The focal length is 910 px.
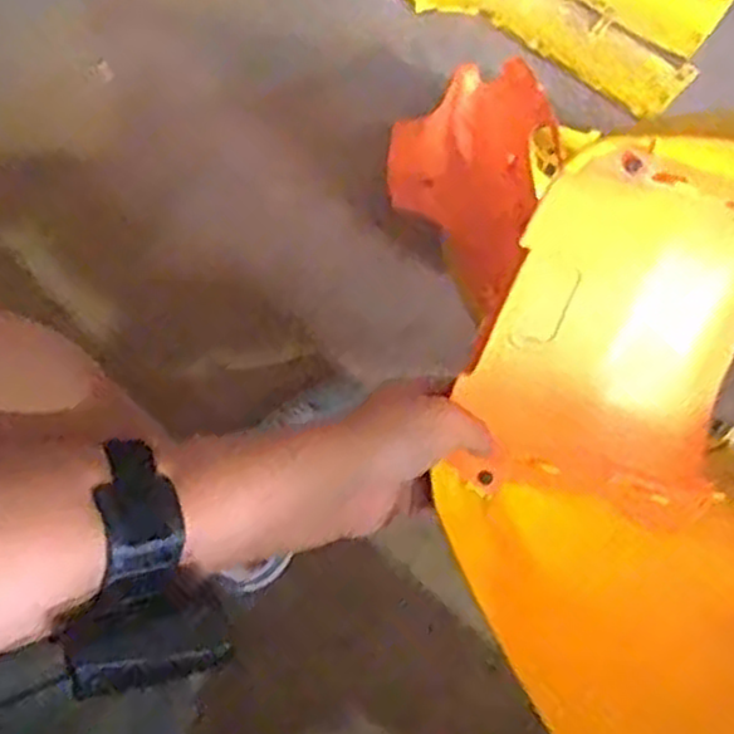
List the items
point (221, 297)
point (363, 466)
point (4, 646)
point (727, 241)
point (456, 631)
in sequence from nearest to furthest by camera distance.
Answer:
point (4, 646)
point (363, 466)
point (727, 241)
point (456, 631)
point (221, 297)

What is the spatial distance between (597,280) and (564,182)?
12.6 centimetres

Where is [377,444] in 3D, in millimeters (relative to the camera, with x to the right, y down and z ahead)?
(5, 40, 478)

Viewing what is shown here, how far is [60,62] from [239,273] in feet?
1.397

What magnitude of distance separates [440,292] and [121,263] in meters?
0.411

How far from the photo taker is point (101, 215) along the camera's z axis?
115.9 cm

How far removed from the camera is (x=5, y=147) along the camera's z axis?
119.8 cm

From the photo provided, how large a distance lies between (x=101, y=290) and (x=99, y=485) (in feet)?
2.467

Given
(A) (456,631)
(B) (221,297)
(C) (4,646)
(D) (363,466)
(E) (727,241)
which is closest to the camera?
(C) (4,646)

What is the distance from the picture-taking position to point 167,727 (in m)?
0.492

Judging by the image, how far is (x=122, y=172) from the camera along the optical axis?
46.37 inches

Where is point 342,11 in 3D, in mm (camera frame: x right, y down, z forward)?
(-34, -473, 1200)

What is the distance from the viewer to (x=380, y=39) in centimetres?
117.4

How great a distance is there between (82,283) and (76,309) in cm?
3.9

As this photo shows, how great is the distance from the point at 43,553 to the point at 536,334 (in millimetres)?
324

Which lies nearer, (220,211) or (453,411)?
(453,411)

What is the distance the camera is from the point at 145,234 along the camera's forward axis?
115.1 centimetres

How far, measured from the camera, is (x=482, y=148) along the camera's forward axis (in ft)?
3.264

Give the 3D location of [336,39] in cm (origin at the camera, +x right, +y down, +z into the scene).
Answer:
(-4.1, -43.1, 118.5)

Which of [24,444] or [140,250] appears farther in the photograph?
[140,250]

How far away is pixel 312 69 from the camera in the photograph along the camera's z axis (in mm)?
1184

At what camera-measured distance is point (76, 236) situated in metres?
1.149

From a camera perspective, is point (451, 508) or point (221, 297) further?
point (221, 297)
